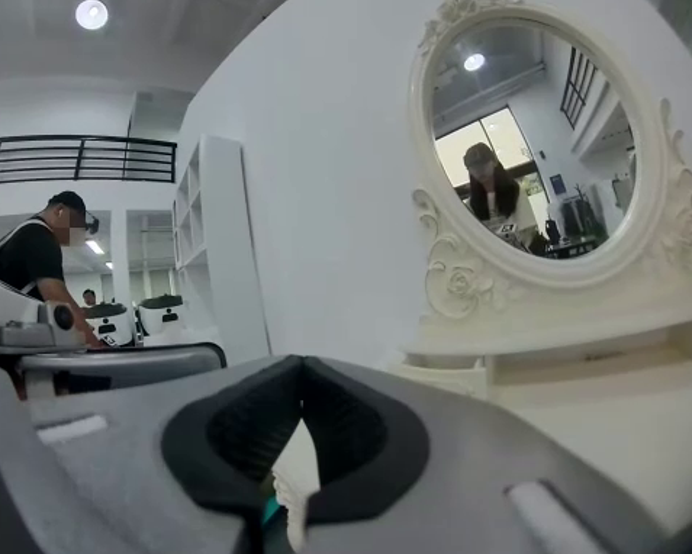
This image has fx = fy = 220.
Please tell me the depth of the point at (292, 52) as seen from the camera. I need it in m. A rough figure will do.
Answer:
0.71 m
I need the actual distance from the point at (346, 258) to the point at (435, 240), not the on-screen one. I need it in m. A rough figure will do.
Answer:
0.30 m
Relative to the camera, is the point at (435, 240) farther off than the point at (346, 258)? Yes or no?
Answer:
no
What is the direct line distance between the point at (116, 241) and the point at (292, 52)? I need it in m. A rough figure will do.
Answer:
2.90 m
